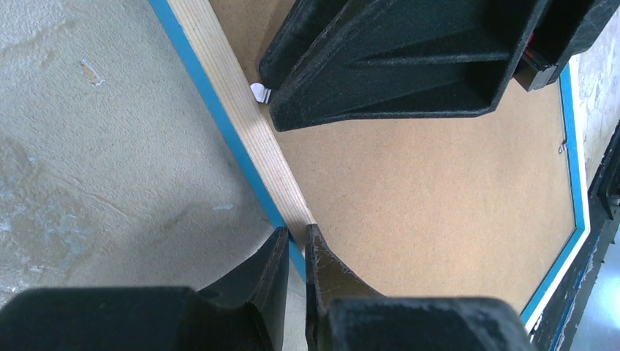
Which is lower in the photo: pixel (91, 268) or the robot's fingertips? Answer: pixel (91, 268)
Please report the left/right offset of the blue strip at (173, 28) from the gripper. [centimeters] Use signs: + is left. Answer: 4.7
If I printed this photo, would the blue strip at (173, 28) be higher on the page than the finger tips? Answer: yes
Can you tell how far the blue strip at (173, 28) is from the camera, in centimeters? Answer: 12.1
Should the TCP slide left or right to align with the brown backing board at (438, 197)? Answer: right
